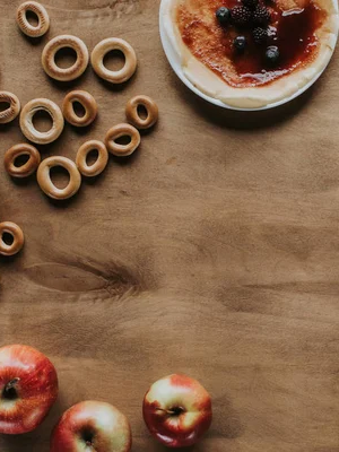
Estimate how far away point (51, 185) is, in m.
1.083
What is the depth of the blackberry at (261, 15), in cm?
107.8
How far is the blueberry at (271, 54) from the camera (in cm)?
107.9
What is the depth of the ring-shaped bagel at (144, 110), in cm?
108.3
